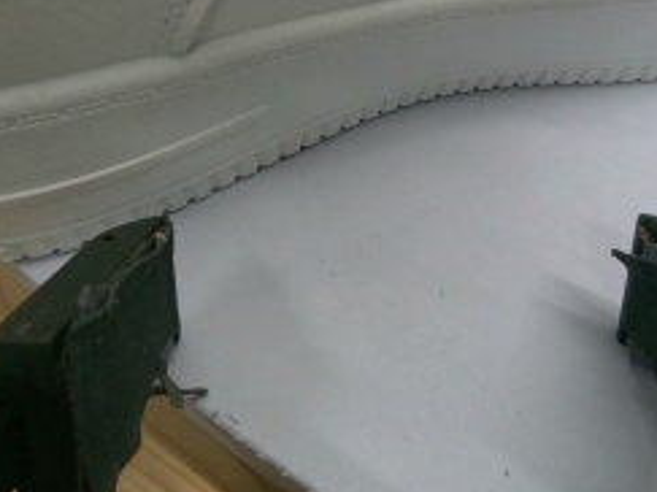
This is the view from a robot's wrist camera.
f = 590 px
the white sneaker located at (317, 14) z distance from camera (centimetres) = 9.8
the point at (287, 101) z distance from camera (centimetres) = 11.1
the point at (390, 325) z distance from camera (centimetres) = 10.5
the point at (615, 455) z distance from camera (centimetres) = 9.1
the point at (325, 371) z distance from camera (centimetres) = 10.1
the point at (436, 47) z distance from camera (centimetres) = 11.5
